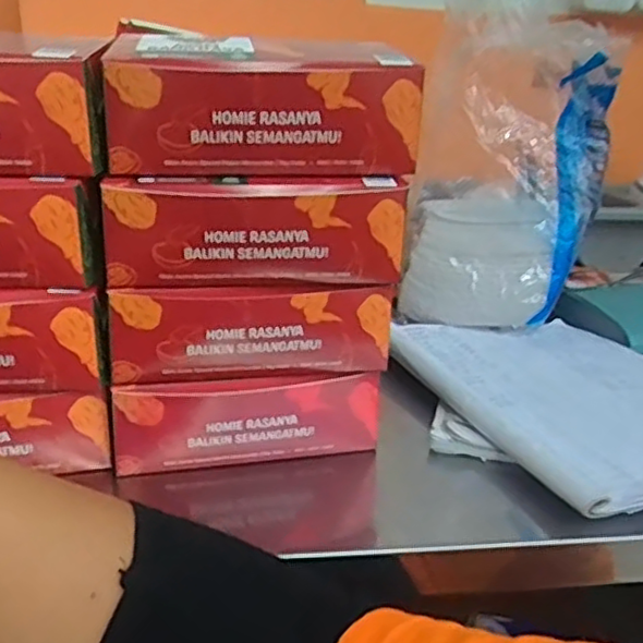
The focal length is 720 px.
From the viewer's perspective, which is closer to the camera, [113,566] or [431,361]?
[113,566]

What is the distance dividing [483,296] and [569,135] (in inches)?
6.77

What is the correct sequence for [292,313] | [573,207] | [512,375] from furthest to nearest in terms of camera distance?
1. [573,207]
2. [512,375]
3. [292,313]

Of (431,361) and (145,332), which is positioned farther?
(431,361)

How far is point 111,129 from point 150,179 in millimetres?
34

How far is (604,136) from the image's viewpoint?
2.221 ft

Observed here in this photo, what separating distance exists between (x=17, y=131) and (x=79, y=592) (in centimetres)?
22.3

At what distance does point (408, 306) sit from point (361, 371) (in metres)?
0.244

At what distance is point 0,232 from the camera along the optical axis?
1.240 feet

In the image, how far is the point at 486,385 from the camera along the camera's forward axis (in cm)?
55.9

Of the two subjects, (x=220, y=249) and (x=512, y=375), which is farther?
(x=512, y=375)

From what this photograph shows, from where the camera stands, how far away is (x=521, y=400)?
536mm

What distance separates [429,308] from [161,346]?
0.330 m

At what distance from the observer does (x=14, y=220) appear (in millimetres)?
376

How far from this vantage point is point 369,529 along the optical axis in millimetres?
515

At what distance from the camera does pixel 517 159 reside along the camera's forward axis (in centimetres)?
64.7

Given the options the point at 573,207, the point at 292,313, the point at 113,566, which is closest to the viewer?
the point at 113,566

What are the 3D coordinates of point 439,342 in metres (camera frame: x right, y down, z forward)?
(0.104, 0.019, 0.638)

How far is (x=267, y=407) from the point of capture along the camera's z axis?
44.8 cm

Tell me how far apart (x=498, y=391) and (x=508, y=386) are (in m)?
0.016

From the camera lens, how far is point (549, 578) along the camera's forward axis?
41.7cm

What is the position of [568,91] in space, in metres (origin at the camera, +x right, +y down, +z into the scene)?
(0.232, -0.217, 0.677)

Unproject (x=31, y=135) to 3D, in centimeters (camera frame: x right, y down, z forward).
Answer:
(-14.8, -9.5, 36.1)
